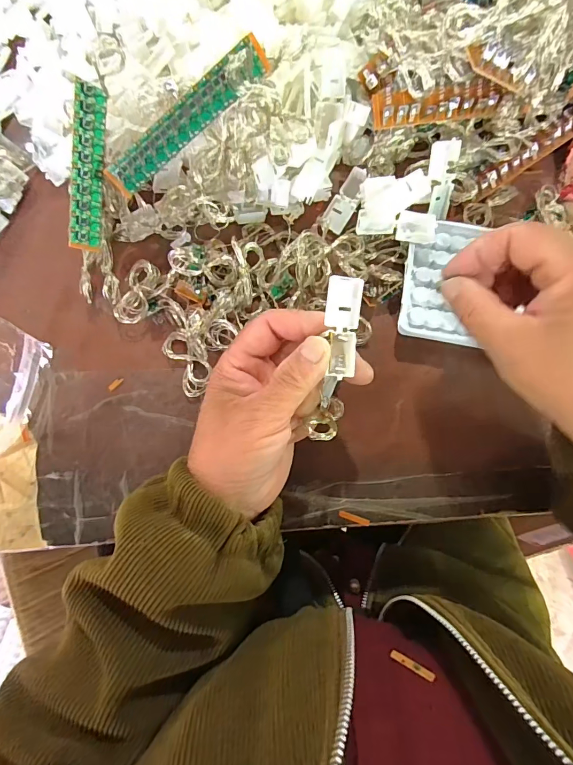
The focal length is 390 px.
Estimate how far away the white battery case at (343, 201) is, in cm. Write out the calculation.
Edges: (365, 169), (326, 232)
Physical size ≈ 5.9 cm
Size in the image = √((365 − 326)² + (232 − 169)²) = 74 px
Distance = focal length × physical size / size in the image = 390 × 5.9 / 74 = 31.1 cm
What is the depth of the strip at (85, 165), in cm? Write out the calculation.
Edges: (90, 83), (84, 250)
Physical size ≈ 11.2 cm
Size in the image = √((90 − 84)² + (250 − 83)²) = 167 px
Distance = focal length × physical size / size in the image = 390 × 11.2 / 167 = 26.2 cm
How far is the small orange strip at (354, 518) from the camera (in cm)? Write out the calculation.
Edges: (338, 513), (370, 524)
Physical size ≈ 2.3 cm
Size in the image = √((370 − 338)² + (524 − 513)²) = 34 px
Distance = focal length × physical size / size in the image = 390 × 2.3 / 34 = 26.4 cm
